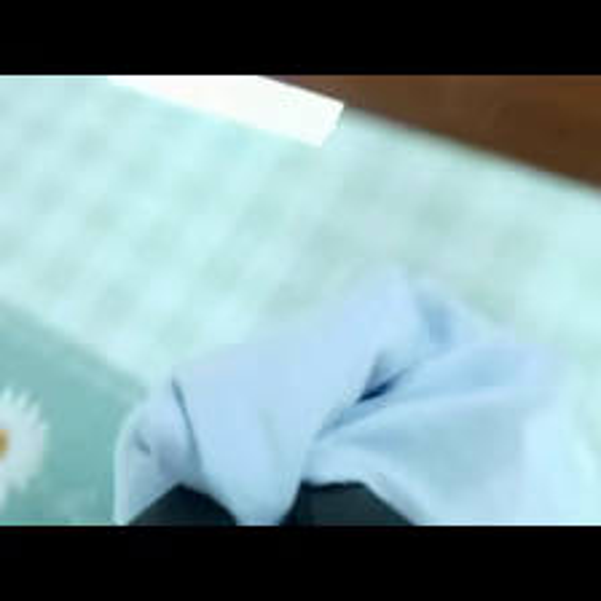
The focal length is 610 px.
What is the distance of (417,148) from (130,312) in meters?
0.332

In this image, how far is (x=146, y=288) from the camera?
24.73 inches

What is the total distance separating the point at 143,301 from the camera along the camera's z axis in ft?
2.045

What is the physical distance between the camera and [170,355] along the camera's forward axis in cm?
59.6

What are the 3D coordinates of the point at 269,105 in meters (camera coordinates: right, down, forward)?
(0.010, -0.253, 0.683)

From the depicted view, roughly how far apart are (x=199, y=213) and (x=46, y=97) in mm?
290

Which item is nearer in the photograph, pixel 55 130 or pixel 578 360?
pixel 578 360

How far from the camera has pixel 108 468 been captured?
1.856 ft

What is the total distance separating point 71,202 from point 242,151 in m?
0.202

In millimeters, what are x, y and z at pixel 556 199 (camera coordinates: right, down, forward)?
(269, -122, 562)

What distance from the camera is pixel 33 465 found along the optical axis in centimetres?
58.1

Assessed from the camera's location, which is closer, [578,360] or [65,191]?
[578,360]

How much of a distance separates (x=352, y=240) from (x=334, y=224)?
27 mm

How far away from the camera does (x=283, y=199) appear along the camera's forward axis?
0.635 meters

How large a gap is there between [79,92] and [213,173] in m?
0.233

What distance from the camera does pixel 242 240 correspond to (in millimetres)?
623

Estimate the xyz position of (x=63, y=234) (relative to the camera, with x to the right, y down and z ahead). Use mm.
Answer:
(-219, -110, 681)

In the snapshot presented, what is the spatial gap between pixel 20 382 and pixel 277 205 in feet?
1.040

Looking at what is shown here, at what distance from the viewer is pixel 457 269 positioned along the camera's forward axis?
1.827 ft

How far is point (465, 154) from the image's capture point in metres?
0.603
